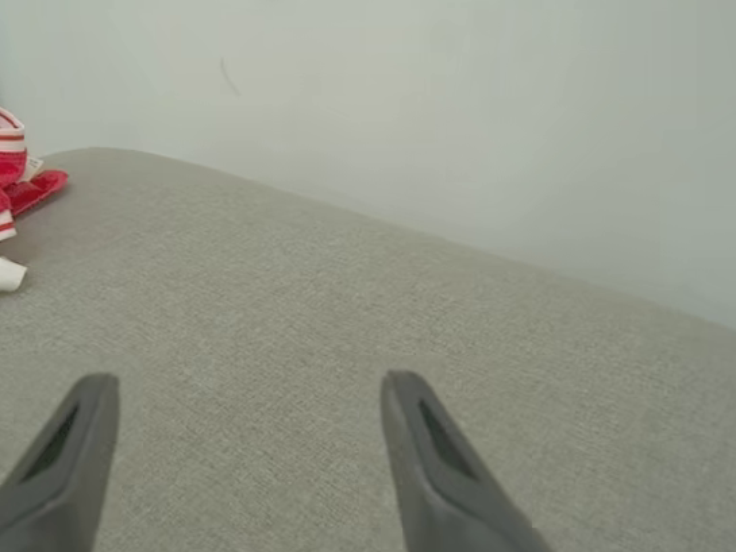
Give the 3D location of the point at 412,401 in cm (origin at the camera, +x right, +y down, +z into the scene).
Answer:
(0.6, 1.8, 9.7)

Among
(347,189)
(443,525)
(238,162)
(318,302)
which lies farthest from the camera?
(238,162)

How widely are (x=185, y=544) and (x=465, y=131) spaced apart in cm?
41.2

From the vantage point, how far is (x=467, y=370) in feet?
0.96

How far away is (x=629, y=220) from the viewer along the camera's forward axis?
1.655ft

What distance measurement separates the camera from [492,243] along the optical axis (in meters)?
0.57

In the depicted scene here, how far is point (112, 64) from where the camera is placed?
748 millimetres

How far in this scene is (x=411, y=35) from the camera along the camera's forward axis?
533 mm

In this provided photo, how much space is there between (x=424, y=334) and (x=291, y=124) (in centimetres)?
37.9

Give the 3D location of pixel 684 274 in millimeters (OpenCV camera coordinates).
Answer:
(219, 0, 500)

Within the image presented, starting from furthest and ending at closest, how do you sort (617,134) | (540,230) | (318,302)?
(540,230) → (617,134) → (318,302)

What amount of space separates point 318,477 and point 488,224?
369mm

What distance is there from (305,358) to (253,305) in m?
0.05

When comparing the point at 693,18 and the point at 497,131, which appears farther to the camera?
the point at 497,131

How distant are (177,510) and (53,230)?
0.826ft

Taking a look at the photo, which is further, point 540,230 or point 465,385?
point 540,230

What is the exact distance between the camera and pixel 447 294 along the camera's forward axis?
0.35 meters

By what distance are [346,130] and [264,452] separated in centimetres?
41.1

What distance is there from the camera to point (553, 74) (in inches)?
19.27

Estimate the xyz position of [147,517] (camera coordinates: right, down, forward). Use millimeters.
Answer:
(-76, 84, 218)

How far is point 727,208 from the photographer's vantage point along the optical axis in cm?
46.7

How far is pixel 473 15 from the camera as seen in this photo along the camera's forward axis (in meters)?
0.50

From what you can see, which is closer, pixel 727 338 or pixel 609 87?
pixel 727 338
